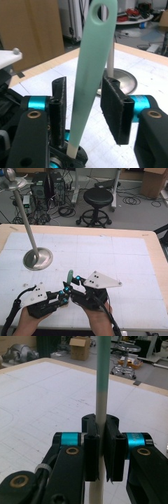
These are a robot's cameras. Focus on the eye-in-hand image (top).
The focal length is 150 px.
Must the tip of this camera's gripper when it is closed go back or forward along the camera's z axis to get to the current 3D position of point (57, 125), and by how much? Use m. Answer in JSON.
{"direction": "back", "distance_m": 0.035}

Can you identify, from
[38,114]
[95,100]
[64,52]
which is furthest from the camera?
[64,52]

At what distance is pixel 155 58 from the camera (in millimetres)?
566

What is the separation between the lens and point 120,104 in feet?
0.249

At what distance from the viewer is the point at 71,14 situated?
2.044 meters

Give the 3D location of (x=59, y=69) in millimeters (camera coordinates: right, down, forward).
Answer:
(-85, -50, 528)

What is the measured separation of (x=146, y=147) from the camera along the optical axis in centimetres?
7.0

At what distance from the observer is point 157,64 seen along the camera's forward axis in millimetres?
505

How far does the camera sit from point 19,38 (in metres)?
1.568

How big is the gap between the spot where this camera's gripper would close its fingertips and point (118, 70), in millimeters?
393

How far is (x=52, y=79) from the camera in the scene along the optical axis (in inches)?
18.87

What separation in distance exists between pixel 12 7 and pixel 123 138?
1681 millimetres

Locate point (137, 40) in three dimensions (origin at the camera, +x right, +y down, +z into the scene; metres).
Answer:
(0.783, -0.637, 2.332)

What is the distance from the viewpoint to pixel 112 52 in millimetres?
388

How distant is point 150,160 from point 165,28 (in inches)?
113.15

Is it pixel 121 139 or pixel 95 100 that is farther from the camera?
pixel 95 100

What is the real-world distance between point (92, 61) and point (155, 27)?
3.069 meters

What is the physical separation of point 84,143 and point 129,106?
0.795ft

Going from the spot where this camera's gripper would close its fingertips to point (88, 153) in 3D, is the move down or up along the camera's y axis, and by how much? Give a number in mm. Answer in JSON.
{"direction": "down", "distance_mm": 119}

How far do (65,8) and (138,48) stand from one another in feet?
3.703

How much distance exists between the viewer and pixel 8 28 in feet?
4.741

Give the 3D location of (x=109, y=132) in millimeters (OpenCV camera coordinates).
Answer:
(50, 97, 309)

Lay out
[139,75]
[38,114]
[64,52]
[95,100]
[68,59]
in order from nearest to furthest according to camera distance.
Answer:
[38,114] < [95,100] < [139,75] < [68,59] < [64,52]

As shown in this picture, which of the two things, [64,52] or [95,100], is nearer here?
[95,100]

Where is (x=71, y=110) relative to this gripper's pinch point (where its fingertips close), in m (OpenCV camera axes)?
(-0.029, 0.057, 0.254)

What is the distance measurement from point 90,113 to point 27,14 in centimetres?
153.4

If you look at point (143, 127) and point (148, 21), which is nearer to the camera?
point (143, 127)
